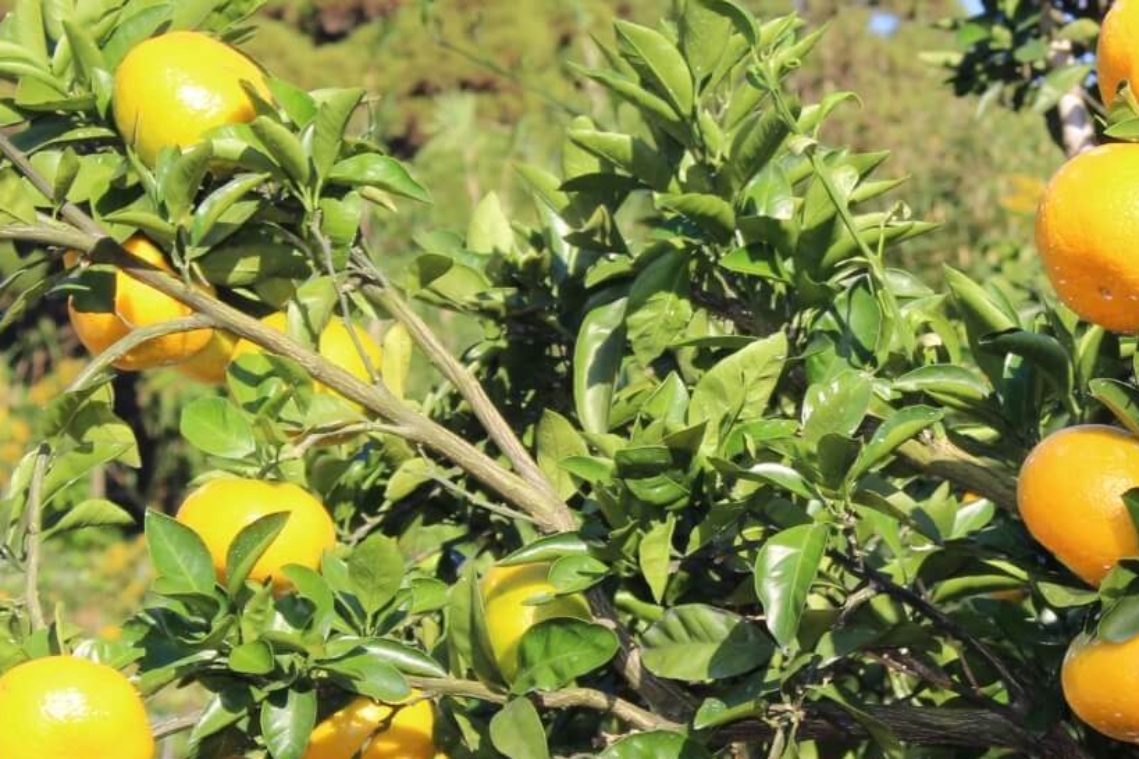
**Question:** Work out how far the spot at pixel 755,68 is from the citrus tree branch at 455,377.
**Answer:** Approx. 0.22 m

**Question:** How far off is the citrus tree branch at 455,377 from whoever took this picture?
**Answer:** Approx. 1.54 m

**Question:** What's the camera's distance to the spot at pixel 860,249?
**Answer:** Approx. 1.60 m

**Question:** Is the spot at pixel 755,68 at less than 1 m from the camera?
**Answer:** No

